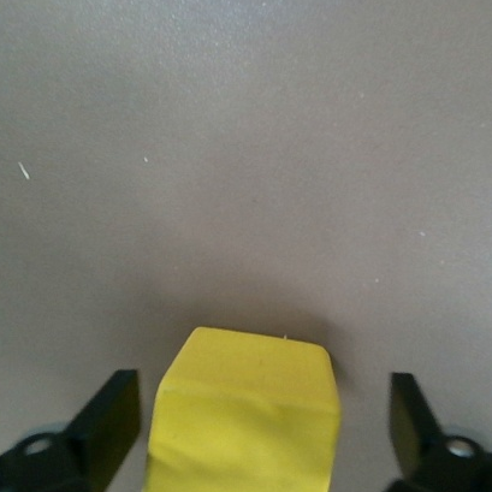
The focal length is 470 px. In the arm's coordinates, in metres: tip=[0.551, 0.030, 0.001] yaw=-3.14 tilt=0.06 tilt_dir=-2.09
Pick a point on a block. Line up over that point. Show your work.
Block: at (242, 419)
Spot straight below the gripper: (269, 387)
Gap right in the image ≈ -0.005 m
Gap up in the image ≈ 0.012 m, after correcting for the viewing angle (in raw pixels, the point is below the landing spot)
Image right, in the arm's axes = (cos(yaw), sin(yaw)) = (cos(-3.14), sin(-3.14)) = (-1.000, -0.002)
Image up, in the arm's axes = (-sin(yaw), cos(yaw)) = (0.002, -1.000)
Move = gap right * image right + gap up * image up = -0.005 * (-1.000, -0.002) + 0.012 * (0.002, -1.000) = (0.005, -0.012) m
Target = tip + move = (0.551, 0.030) + (0.005, -0.012) = (0.556, 0.018) m
Distance to move = sqrt(0.005^2 + (-0.012)^2) = 0.013 m
Already lined up (within 0.02 m)? 0.013 < 0.02, so yes
